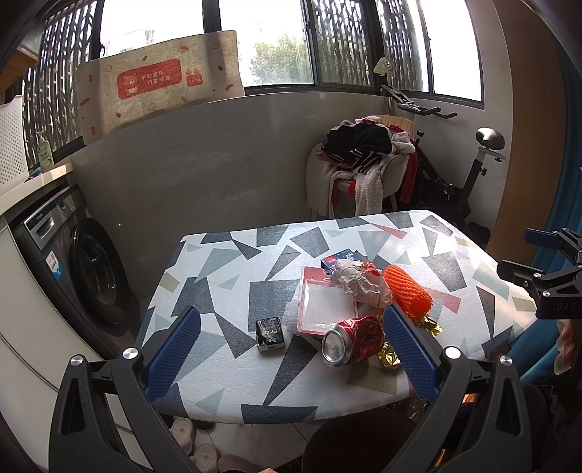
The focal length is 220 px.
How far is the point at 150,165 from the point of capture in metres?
0.942

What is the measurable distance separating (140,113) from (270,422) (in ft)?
4.475

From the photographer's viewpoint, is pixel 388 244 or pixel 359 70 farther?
pixel 359 70

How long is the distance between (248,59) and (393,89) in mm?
1041

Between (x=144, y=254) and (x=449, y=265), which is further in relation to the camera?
(x=144, y=254)

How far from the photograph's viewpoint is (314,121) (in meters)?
1.310

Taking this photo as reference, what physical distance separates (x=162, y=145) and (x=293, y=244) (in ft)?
2.857

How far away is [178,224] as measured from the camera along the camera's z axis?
1.178 m

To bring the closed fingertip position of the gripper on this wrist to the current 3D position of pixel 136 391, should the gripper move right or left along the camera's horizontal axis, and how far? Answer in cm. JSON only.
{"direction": "left", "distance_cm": 4.8}

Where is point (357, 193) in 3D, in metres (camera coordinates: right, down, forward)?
(0.361, -0.254, 1.130)

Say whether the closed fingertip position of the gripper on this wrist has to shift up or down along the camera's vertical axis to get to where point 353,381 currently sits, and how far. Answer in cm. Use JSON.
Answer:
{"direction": "down", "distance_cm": 19.0}

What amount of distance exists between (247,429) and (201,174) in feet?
3.994

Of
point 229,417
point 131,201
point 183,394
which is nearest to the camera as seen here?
point 229,417

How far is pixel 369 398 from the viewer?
0.271 meters

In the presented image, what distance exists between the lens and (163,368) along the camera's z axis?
2.73 inches

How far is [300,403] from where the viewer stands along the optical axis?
0.281 metres

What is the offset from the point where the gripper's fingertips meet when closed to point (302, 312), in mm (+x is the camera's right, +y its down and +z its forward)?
(21, 80, 221)

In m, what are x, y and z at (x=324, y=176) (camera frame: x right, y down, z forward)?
(0.209, -0.394, 1.299)

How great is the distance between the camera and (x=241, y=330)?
41.3 centimetres

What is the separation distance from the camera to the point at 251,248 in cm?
65.5

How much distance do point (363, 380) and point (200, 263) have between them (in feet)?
1.686

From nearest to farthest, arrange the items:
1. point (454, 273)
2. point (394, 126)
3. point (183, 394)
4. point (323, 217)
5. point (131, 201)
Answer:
point (183, 394) → point (454, 273) → point (131, 201) → point (394, 126) → point (323, 217)

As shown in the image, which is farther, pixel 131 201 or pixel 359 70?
pixel 359 70

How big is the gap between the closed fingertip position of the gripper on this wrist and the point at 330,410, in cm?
26.9

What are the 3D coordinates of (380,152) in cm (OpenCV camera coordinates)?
(47.7, -46.7, 104.0)

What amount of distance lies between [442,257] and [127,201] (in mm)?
1377

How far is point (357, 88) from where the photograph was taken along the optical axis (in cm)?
151.2
